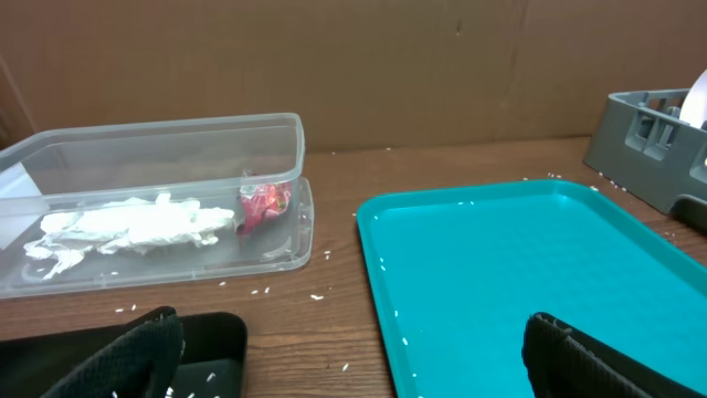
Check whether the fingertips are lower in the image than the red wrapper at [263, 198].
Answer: Yes.
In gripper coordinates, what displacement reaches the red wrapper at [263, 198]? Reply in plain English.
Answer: Using the gripper's own axes, the move from the fingertips to the red wrapper at [263, 198] is 3.2 inches to the left, 2.7 inches down and 8.6 inches forward.
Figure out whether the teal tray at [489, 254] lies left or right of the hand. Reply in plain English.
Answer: The teal tray at [489, 254] is positioned to the gripper's right.
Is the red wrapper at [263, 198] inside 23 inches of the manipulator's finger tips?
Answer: yes
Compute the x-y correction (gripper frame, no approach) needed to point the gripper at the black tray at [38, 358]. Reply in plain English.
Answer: To line the gripper up with the black tray at [38, 358] in its own frame, it should move 8.7 inches to the left and 5.4 inches down.
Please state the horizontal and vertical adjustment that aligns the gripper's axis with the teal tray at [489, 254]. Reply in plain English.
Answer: To line the gripper up with the teal tray at [489, 254] in its own frame, it should move 5.5 inches to the right and 5.6 inches down.
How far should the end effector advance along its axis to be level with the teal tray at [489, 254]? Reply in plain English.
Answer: The fingertips would come level with the teal tray at [489, 254] after a forward move of 9.4 inches.
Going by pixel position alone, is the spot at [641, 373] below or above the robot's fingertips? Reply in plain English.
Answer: In the image, the spot at [641, 373] is below the robot's fingertips.
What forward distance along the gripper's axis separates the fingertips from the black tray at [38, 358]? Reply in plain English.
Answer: The approach-axis offset between the TCP and the black tray at [38, 358] is 4.1 inches.
